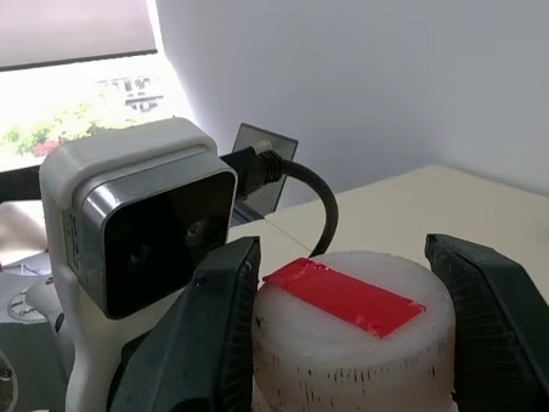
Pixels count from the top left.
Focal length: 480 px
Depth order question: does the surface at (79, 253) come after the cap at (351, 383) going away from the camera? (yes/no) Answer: Yes
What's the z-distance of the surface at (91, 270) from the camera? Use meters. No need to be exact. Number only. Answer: 0.12
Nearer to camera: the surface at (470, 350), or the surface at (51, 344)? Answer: surface at (470, 350)
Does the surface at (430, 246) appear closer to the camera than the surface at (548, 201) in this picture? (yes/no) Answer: Yes
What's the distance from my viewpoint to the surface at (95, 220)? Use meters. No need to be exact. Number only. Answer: 0.11
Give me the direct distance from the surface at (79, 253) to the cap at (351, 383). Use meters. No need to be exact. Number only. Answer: 0.07
